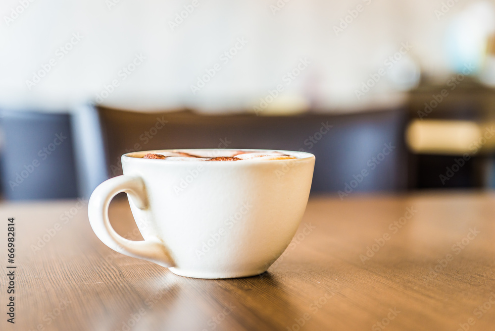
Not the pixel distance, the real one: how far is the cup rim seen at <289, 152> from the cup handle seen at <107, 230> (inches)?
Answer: 4.8 in
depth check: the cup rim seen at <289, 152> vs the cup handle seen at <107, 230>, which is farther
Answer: the cup rim
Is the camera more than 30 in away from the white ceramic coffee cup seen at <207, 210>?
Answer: no
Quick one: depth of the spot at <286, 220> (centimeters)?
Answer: 40.5 cm
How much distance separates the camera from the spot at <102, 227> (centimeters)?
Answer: 38.5 cm
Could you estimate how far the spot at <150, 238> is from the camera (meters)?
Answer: 0.409 m
